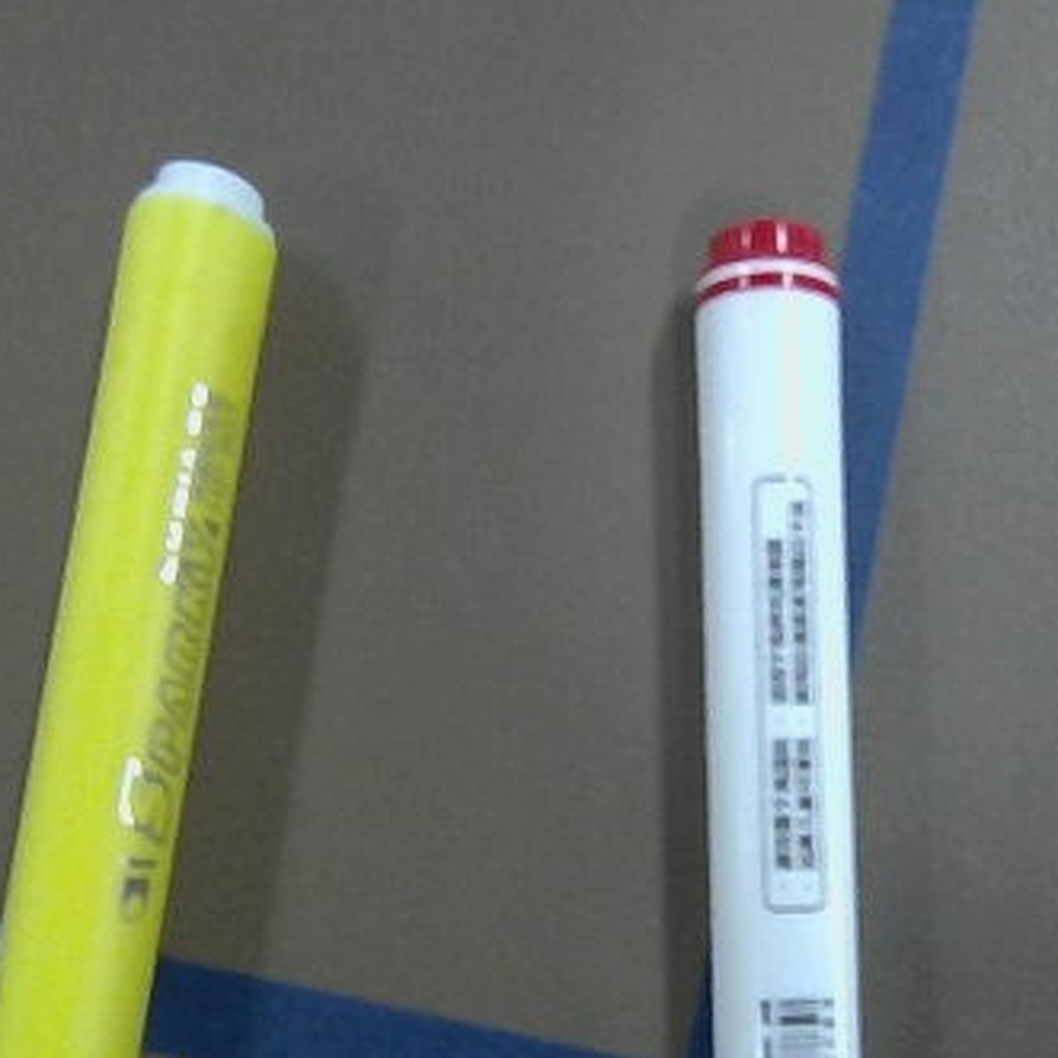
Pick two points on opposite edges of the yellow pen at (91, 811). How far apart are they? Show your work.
Real size ≈ 1.5 cm
Edge pixels: (24, 800), (178, 826)
Size in the image = √((178 - 24)² + (826 - 800)²) = 156 px
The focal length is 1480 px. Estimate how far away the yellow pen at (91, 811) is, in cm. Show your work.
Distance from the camera = focal length · real size / size in the image = 1480 · 1.5 / 156 = 14.2 cm
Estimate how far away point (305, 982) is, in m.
0.158
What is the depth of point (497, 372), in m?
0.167
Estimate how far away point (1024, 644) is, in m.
0.166
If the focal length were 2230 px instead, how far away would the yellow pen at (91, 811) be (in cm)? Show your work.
Distance from the camera = focal length · real size / size in the image = 2230 · 1.5 / 156 = 21.4 cm
